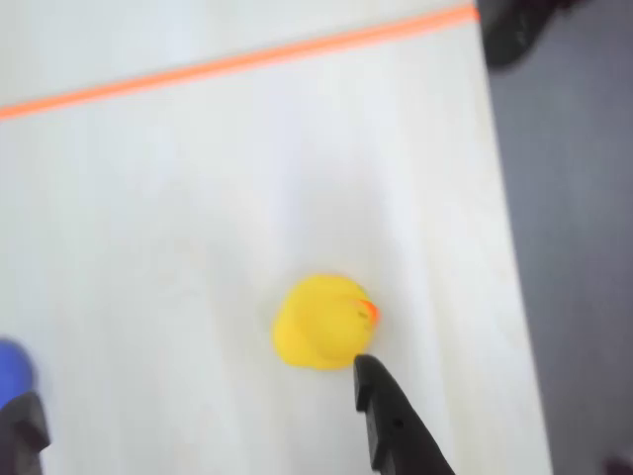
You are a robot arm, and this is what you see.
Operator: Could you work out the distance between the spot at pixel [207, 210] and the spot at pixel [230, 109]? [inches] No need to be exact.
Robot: 3 in
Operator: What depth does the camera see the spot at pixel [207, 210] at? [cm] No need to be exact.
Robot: 23 cm
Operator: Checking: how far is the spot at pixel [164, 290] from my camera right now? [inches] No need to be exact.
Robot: 9 in
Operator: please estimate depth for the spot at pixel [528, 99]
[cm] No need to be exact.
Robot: 63 cm
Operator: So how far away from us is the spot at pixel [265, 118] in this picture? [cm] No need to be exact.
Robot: 23 cm
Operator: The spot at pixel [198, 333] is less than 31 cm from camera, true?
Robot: yep
